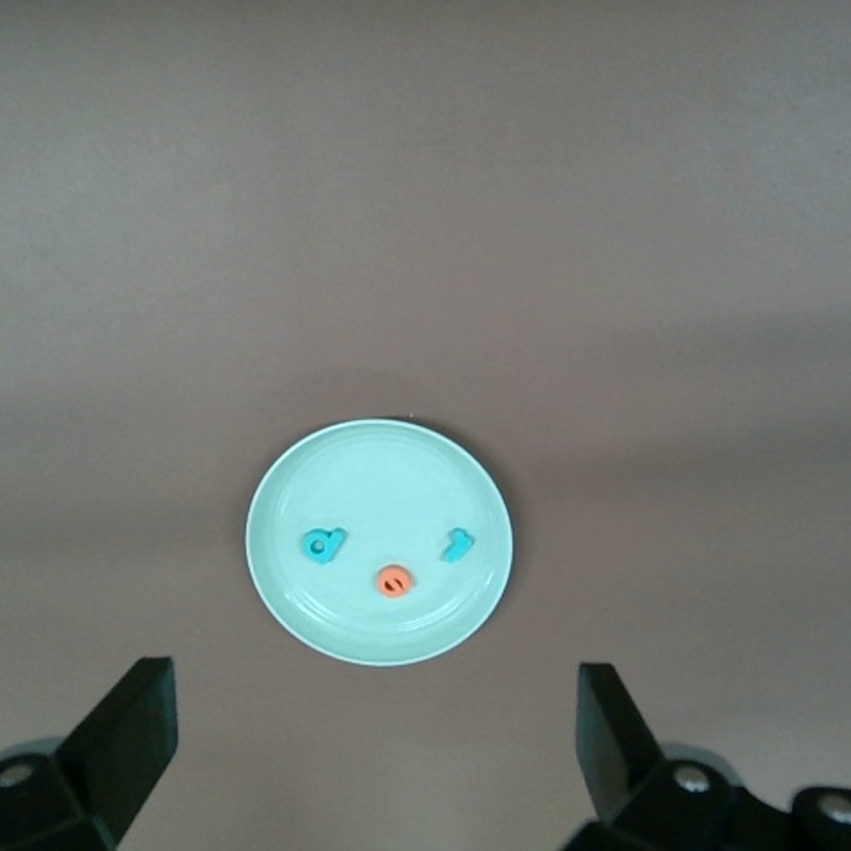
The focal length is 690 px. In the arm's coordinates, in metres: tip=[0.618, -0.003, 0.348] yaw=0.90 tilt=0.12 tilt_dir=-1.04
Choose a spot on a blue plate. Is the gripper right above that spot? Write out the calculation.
Blue plate: pixel (374, 504)
Spot straight below the gripper: (429, 401)
Error right in the picture ≈ -0.042 m
Error up in the picture ≈ -0.077 m
Picture right, in the arm's axes = (cos(yaw), sin(yaw)) = (cos(0.90), sin(0.90)) = (0.622, 0.783)
Picture up, in the arm's axes = (-sin(yaw), cos(yaw)) = (-0.783, 0.622)
Move = error right · picture right + error up · picture up = -0.042 · (0.622, 0.783) + (-0.077) · (-0.783, 0.622) = (0.034, -0.081) m
New position = tip + move = (0.618, -0.003) + (0.034, -0.081) = (0.652, -0.084) m
Distance to move = √(0.034² + (-0.081)²) = 0.088 m
Lined up (within 0.02 m)? 0.088 ≥ 0.02, so no
